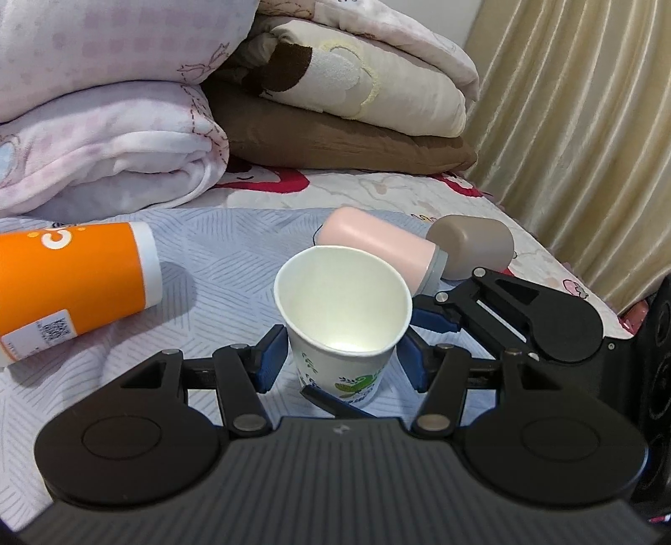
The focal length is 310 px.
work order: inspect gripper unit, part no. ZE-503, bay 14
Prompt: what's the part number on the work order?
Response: the part number is ZE-503.

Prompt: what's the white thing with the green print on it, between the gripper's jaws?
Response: a paper cup

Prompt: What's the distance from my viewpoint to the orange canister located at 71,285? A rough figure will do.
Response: 5in

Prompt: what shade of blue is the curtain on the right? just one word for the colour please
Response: beige

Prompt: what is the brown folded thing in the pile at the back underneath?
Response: it's under a cream folded blanket or quilt with a brown patch on it.

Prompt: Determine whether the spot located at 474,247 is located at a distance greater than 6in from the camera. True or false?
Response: true

